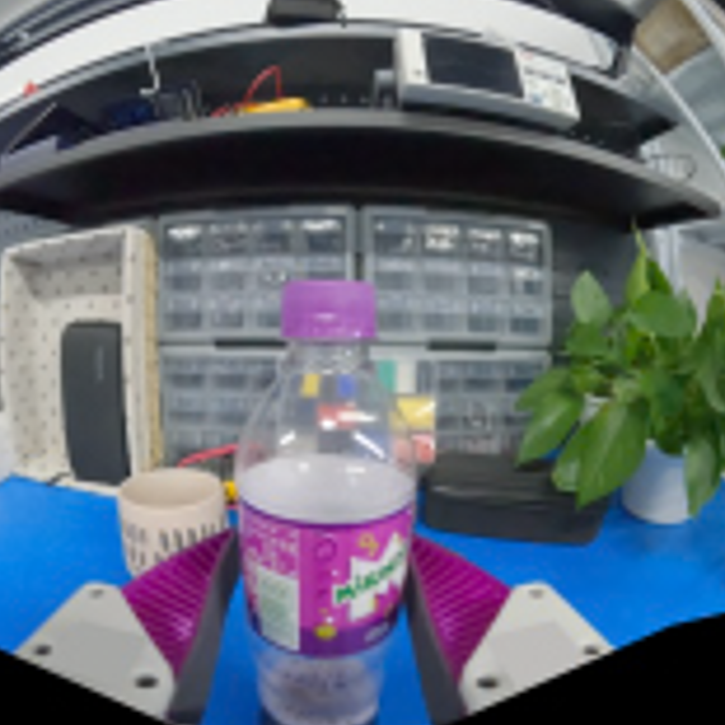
Query: Give the depth of the surface at <236, 315> relative to the camera. I need it in inches.
Result: ~20.5 in
Query: Need depth of the surface at <240, 320> from the camera. I need it in inches.
Result: ~20.6 in
Query: What's the distance between the surface at <152, 615> and the surface at <240, 320>? I need it in inches.
Result: ~18.5 in
Query: Is distance camera to the surface at <231, 236> smaller than 45 in?
Result: yes
